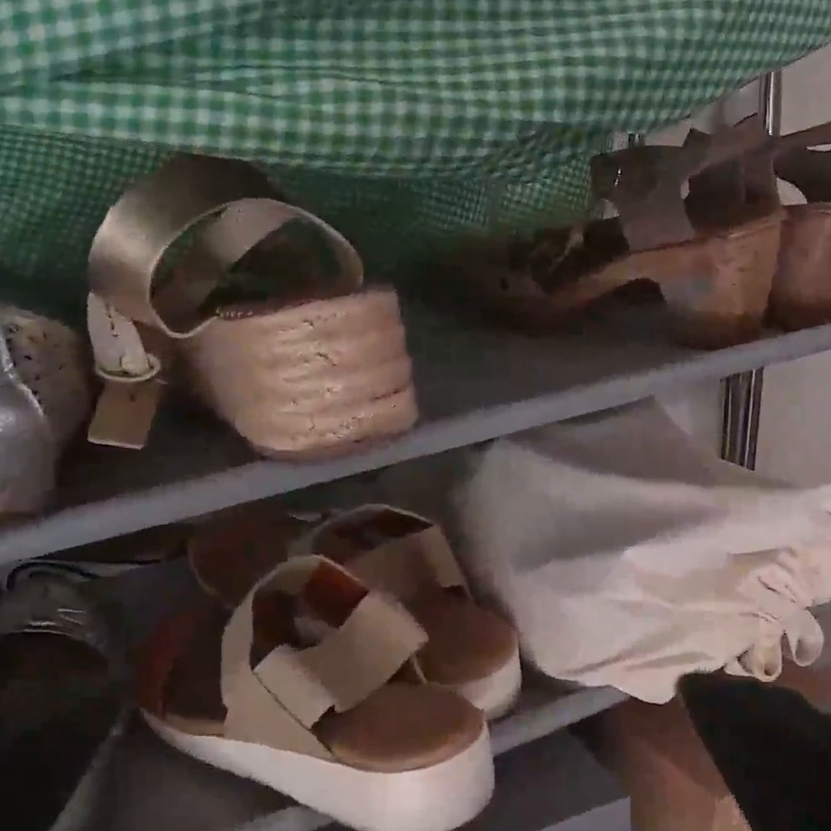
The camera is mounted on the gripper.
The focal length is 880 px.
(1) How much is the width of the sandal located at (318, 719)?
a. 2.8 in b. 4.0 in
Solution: b. 4.0 in
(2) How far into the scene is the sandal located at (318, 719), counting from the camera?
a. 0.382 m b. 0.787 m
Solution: a. 0.382 m
